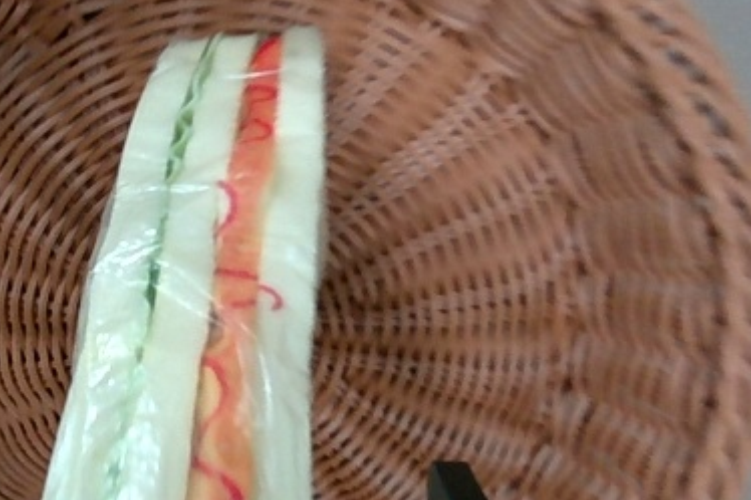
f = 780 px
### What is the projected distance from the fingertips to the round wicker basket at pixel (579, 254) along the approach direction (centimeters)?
7.9 cm.

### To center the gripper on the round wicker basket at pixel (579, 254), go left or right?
The answer is right.

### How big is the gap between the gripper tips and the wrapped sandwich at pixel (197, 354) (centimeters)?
Estimated at 2.6 cm.

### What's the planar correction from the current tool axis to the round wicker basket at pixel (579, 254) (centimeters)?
It's 10.9 cm to the right and 3.0 cm up in the gripper's frame.

